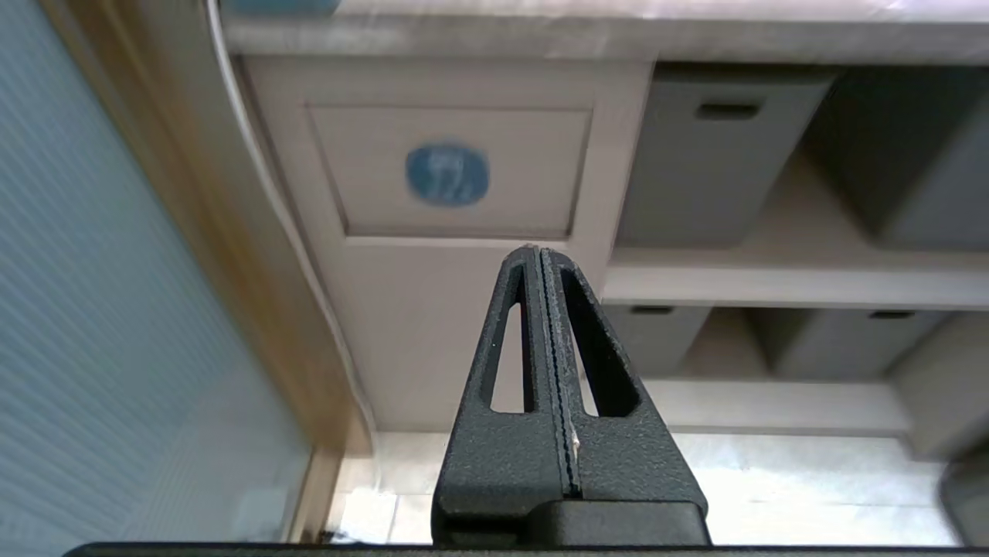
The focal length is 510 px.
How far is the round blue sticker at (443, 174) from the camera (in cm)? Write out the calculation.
True size ≈ 9.9 cm
Opposite edges: (406, 174), (488, 174)
Size in the image = 488 - 406 = 82 px
Depth = focal length × true size / size in the image = 510 × 9.9 / 82 = 61.6 cm
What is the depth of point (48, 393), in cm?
40.1
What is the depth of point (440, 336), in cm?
84.4
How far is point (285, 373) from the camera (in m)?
0.791
